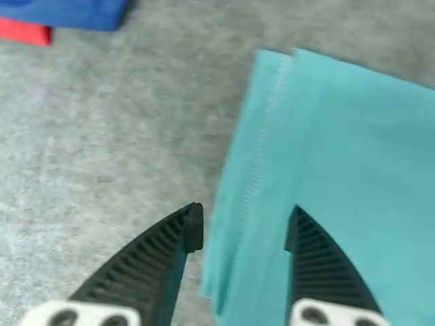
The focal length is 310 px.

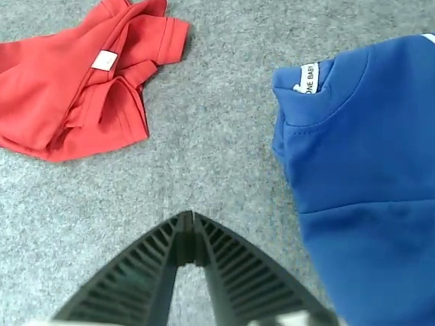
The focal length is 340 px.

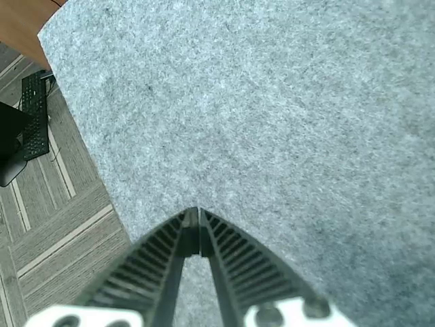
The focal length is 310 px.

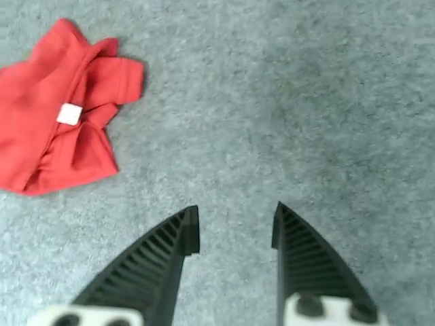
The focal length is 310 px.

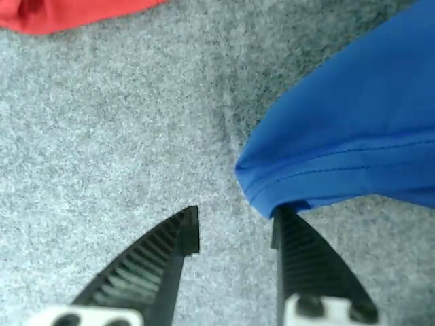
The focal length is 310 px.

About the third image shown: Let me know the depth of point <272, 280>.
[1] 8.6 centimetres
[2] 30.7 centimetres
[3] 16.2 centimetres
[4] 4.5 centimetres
[1]
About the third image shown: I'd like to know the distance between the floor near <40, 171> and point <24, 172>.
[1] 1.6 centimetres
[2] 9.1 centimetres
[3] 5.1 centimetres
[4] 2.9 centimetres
[2]
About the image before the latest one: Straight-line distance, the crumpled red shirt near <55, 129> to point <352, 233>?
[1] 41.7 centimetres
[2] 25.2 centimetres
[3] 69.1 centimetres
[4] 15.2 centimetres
[2]
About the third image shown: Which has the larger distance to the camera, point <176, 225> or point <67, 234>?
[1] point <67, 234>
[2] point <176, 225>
[1]
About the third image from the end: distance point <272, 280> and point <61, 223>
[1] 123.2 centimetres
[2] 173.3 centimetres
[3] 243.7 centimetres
[1]
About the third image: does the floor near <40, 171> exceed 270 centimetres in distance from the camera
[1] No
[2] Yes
[1]
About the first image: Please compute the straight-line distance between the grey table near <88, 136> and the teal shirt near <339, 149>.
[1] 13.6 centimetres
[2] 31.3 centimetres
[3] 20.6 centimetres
[1]
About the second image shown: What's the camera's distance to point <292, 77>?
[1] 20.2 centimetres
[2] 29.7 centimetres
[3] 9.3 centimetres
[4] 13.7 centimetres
[1]
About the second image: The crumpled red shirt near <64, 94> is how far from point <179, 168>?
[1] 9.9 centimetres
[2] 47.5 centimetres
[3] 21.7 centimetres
[1]
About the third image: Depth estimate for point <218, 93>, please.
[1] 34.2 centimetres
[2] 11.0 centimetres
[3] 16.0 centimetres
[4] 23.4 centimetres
[4]
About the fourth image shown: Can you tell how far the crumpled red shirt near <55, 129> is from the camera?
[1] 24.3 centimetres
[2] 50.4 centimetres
[1]
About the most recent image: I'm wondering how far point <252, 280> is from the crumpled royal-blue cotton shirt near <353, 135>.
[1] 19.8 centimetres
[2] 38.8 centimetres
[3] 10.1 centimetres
[3]
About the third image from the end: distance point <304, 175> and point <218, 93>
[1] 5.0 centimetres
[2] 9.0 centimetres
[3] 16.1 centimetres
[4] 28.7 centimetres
[2]
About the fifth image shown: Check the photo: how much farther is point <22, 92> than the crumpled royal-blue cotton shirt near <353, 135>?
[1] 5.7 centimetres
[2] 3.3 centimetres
[2]
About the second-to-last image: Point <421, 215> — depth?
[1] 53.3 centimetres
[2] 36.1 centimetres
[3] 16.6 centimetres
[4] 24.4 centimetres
[4]
